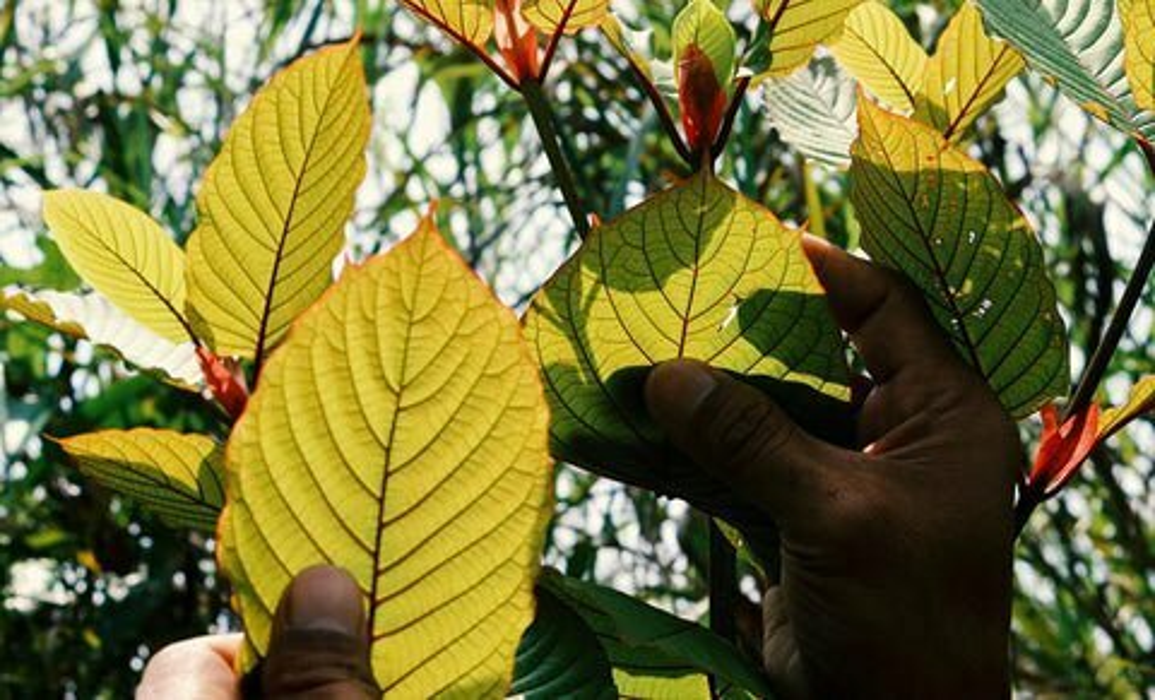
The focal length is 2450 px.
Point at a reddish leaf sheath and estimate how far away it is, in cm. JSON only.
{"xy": [699, 99], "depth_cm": 78.7}
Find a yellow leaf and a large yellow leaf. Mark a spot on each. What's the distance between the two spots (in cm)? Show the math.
Yellow leaf: pixel (277, 203), depth ≈ 71.5 cm
Large yellow leaf: pixel (682, 313), depth ≈ 73.1 cm
Gap across the image ≈ 12.3 cm
Depth gap = 73.1 - 71.5 = 1.6 cm
Distance = √(gap across the image² + depth gap²) = √(12.3² + 1.6²) = 12.4 cm
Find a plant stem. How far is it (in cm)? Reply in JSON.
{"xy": [554, 152], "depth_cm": 77.5}
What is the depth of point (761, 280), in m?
0.724
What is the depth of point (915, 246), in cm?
76.7
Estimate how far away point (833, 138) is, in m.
0.887
